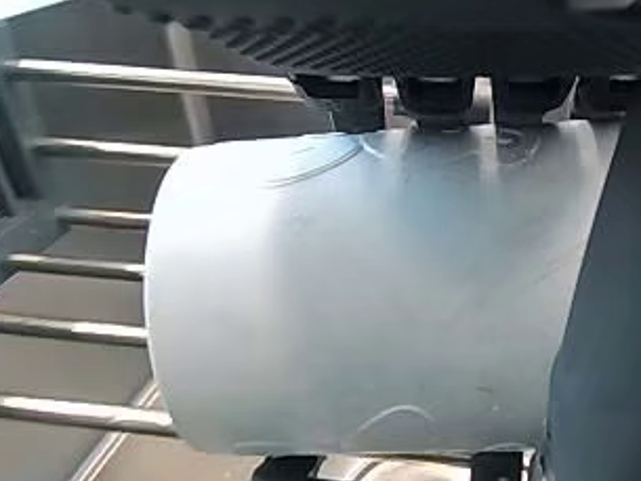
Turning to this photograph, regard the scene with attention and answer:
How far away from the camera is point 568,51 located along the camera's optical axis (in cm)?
6.1

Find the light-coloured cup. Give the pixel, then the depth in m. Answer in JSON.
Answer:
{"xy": [360, 309], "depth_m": 0.094}

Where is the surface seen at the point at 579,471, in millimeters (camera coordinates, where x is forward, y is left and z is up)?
(68, -30, -27)

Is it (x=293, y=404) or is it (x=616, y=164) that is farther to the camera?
(x=293, y=404)

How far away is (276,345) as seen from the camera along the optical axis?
0.098m

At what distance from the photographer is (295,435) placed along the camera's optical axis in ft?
0.339

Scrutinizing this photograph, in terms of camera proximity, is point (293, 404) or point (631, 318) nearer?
point (631, 318)

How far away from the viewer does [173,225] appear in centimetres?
10.4

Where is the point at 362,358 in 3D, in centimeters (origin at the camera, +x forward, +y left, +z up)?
(9.6, -0.6, -1.8)

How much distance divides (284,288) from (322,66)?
0.114 feet

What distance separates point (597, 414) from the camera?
0.062 metres

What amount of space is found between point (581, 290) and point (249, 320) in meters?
0.051

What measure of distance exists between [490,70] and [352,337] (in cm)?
4.5

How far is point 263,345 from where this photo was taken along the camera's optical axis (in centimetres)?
9.8

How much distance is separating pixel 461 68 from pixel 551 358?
42 millimetres

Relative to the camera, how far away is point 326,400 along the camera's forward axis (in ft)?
0.327

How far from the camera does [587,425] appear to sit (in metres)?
0.065
